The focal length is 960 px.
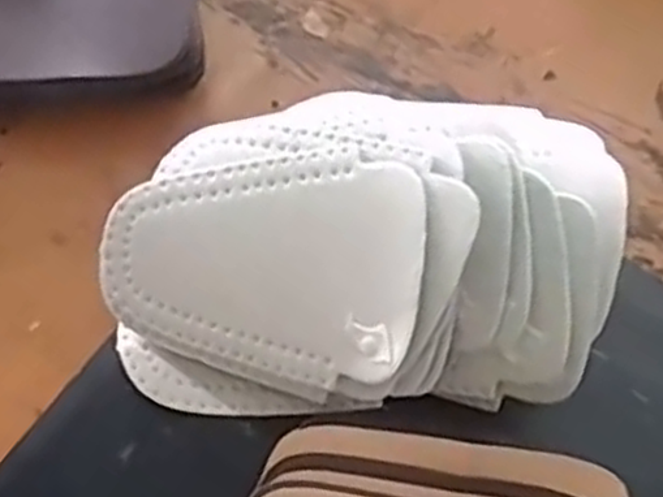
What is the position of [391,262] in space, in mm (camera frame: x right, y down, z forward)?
(22, 5, 350)

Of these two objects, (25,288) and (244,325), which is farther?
(25,288)

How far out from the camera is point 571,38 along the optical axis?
0.499m

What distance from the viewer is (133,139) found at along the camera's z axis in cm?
45.1

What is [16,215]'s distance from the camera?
17.02 inches

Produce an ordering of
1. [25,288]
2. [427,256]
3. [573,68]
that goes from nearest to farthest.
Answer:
[427,256]
[25,288]
[573,68]

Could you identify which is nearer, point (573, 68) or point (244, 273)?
point (244, 273)

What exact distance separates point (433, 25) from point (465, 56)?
0.025m

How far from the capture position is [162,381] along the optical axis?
0.378 m

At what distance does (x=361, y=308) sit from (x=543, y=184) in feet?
0.274

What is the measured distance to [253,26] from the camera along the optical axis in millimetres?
487

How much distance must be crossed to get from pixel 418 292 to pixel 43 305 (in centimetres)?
17.2

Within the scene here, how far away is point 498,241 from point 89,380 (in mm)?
171

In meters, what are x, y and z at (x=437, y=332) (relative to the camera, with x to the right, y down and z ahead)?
(0.039, 0.031, 0.351)

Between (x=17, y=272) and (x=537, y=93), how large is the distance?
26.3cm

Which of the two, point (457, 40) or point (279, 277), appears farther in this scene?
point (457, 40)

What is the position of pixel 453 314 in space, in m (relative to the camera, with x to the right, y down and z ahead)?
(0.045, 0.025, 0.357)

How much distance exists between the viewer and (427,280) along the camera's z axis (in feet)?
1.132

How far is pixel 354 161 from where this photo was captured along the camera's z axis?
36.2 centimetres

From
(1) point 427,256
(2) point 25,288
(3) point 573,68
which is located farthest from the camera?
(3) point 573,68

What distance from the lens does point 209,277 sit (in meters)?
0.372

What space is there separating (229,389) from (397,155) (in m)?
0.114

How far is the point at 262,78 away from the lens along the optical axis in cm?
47.1
